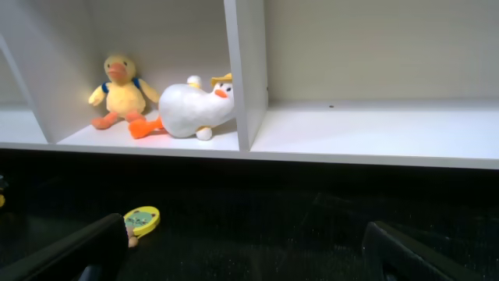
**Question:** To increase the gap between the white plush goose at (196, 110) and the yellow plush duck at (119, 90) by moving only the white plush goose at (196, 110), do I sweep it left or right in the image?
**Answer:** right

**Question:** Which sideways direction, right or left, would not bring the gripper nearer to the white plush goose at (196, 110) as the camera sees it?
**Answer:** right

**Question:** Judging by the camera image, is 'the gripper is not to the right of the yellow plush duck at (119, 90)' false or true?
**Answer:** false

